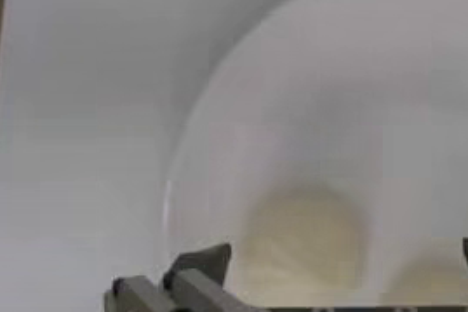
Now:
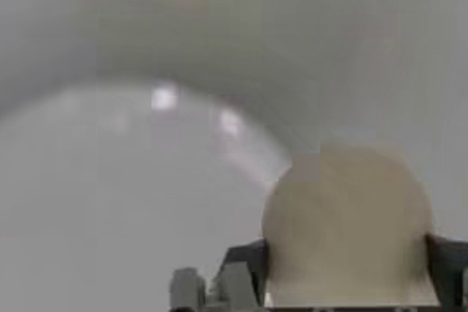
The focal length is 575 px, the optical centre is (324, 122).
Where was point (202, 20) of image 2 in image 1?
out of view
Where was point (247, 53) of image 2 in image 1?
out of view
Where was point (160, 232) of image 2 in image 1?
[447, 154]
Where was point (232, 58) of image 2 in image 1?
out of view
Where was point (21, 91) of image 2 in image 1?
out of view
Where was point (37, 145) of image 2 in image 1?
[325, 35]
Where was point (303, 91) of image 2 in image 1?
out of view
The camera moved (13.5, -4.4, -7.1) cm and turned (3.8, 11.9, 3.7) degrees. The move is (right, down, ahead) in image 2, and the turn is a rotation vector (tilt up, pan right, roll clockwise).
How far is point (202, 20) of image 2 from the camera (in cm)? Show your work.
In image 1: out of view, so can't triangulate
Estimated depth ≈ 47.1 cm
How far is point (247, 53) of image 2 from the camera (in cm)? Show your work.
In image 1: out of view, so can't triangulate
Estimated depth ≈ 48.6 cm
